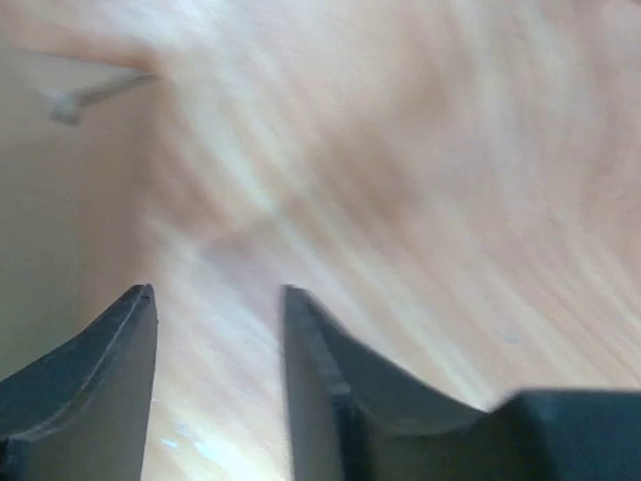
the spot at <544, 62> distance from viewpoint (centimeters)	14.8
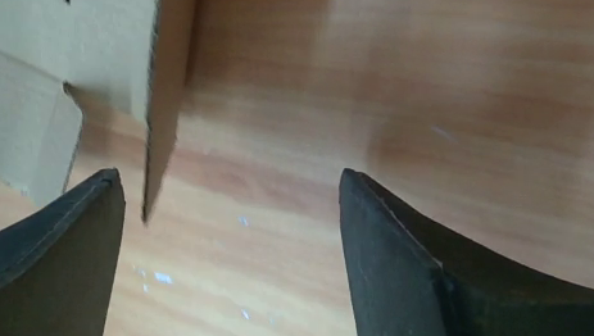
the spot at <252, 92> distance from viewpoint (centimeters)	16.6
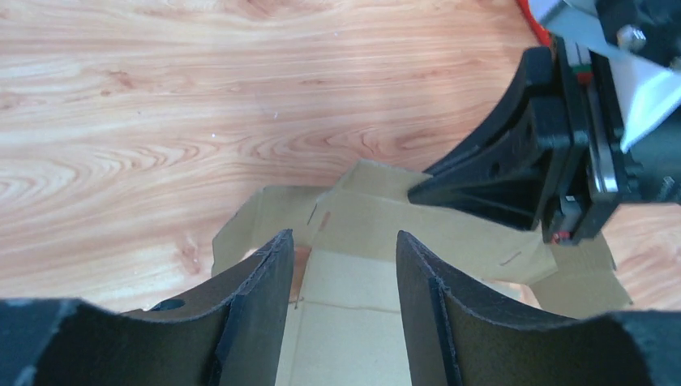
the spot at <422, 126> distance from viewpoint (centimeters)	40.1
